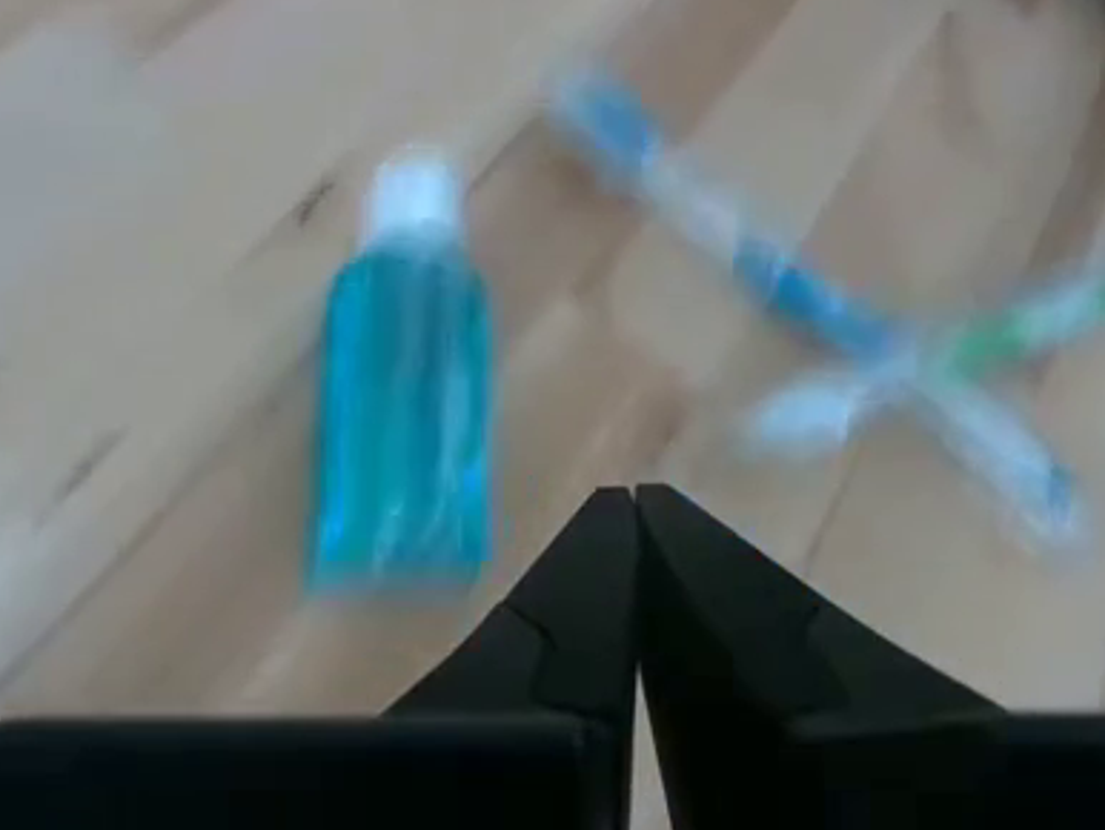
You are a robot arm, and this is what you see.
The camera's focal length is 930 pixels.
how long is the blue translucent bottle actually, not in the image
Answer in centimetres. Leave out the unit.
10.0

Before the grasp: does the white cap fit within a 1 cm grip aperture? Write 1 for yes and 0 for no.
0

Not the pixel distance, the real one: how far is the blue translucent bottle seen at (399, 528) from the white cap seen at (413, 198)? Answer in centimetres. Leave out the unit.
7.9

